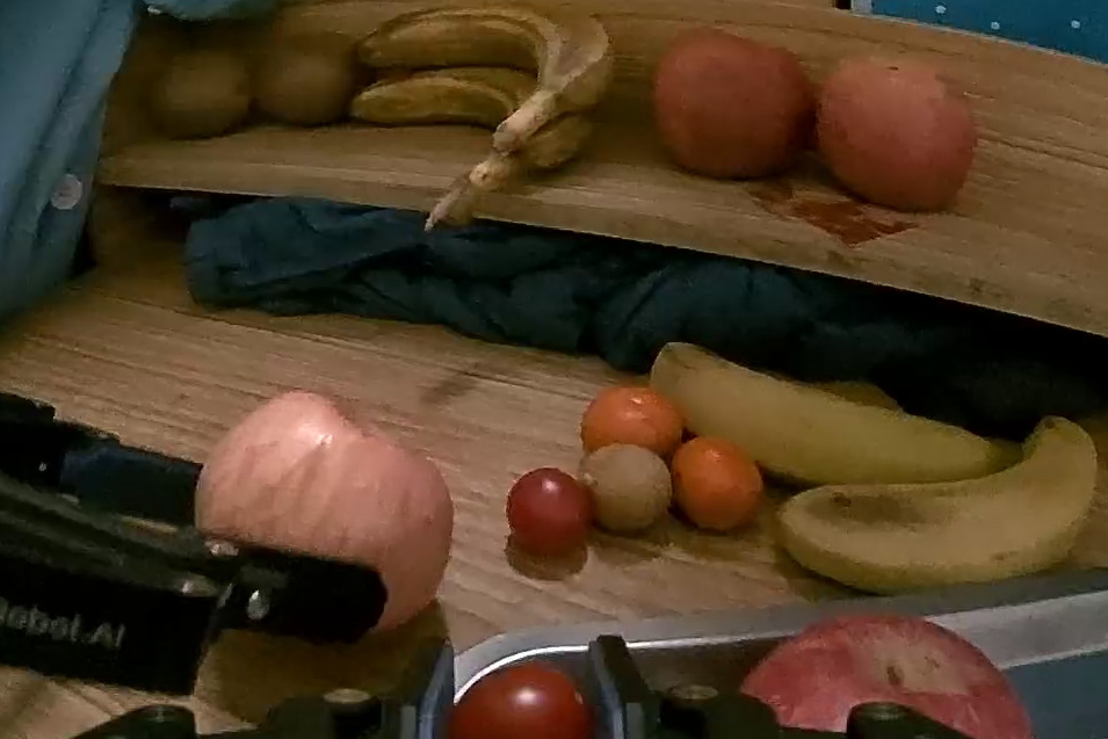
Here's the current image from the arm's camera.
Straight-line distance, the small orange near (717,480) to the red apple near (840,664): 103 mm.
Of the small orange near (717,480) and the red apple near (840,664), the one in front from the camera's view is the red apple.
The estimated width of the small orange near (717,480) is 27 mm.
